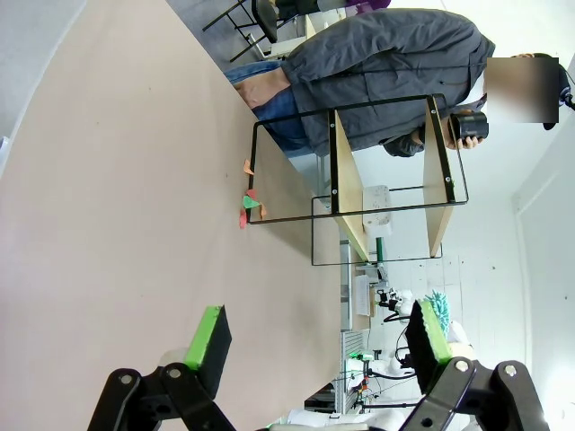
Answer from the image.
Operator: the depth at the point at x=154, y=161?
A. 0.63 metres
B. 1.17 metres
C. 0.34 metres
Robot: C
Operator: The point at x=494, y=14 or the point at x=282, y=279: which one is nearer the camera?
A. the point at x=494, y=14
B. the point at x=282, y=279
Robot: B
Operator: Check if the point at x=470, y=409 is closer to camera than the point at x=522, y=28.
A. Yes
B. No
Robot: A
Operator: Can you see whether the point at x=508, y=152 or the point at x=506, y=222 is farther from the camera?
A. the point at x=506, y=222
B. the point at x=508, y=152
Robot: A
Operator: need distance the point at x=508, y=152 to the point at x=154, y=161
A. 3.07 metres
B. 5.56 metres
Robot: A
